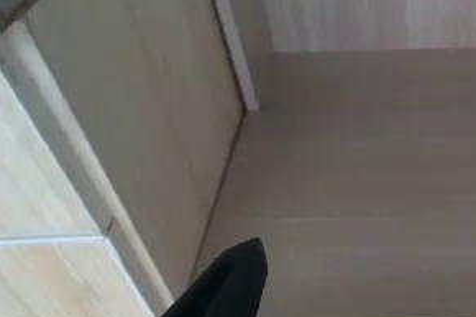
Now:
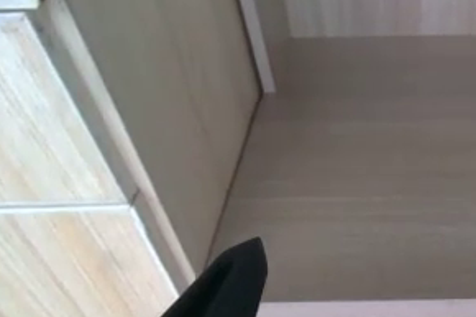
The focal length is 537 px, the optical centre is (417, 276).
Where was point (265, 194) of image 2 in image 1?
[248, 216]
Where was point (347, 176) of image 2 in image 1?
[332, 196]
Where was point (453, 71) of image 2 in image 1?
[439, 85]
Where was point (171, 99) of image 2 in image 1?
[147, 124]
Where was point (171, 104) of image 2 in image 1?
[147, 129]
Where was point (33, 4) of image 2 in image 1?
out of view
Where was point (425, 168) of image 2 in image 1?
[412, 186]
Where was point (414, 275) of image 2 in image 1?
[401, 298]
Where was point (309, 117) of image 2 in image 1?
[293, 135]
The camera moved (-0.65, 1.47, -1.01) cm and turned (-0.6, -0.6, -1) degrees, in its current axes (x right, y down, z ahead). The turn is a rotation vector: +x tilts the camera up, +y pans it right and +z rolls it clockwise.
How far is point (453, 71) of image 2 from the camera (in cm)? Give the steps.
Same point in image 1: (439, 85)
Lens distortion: small
Corrected for the turn = (439, 85) rotated by (0.6, 0.6, 1) degrees = (448, 79)
Parallax in y = 79 - 71 = 8 px, too small to triangulate
Depth: about 67.9 cm
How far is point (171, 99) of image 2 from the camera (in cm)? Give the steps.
Same point in image 1: (147, 124)
Lens distortion: small
Corrected for the turn = (147, 124) rotated by (0.6, 0.6, 1) degrees = (156, 114)
Parallax in x = 156 - 171 = -15 px
Pixels from centre = 156 - 417 = -261 px
Depth = (focal length * move right - pixels from centre * move ahead) / parallax = (537 * (-0.65) - (-261) * (-1.01)) / (-15) = (-349.05 - 263.61) / (-15) = -612.66 / (-15) = 40.8 cm
